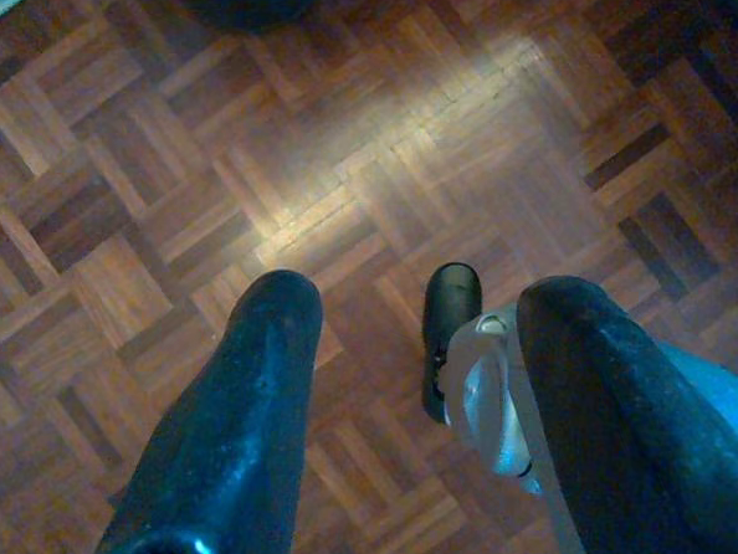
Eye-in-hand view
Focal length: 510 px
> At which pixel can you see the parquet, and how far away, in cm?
x=357, y=160, 65 centimetres
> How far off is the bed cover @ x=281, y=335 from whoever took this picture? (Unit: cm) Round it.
I don't see the bed cover anywhere in the frame.
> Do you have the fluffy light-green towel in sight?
no
